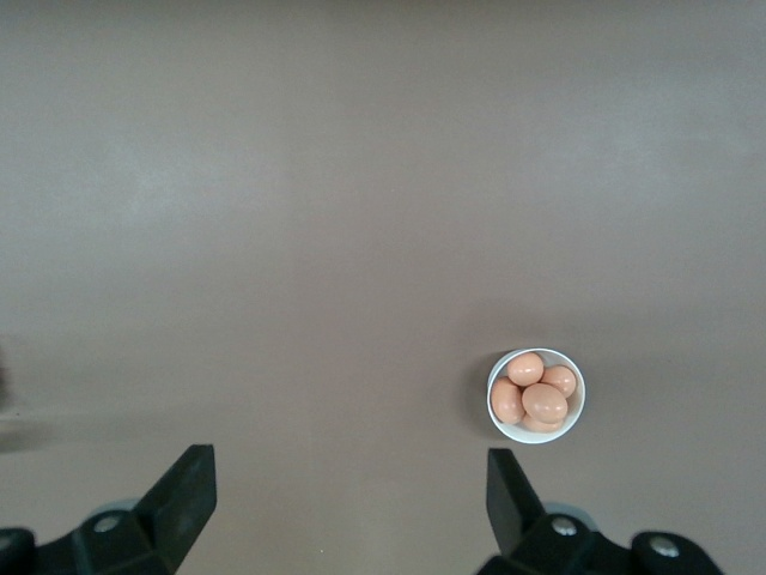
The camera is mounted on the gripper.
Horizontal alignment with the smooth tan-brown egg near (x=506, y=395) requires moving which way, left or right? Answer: right
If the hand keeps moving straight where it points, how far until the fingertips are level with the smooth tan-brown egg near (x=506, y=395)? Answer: approximately 37.7 cm
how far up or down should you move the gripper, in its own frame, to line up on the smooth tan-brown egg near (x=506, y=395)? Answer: down 11.2 cm
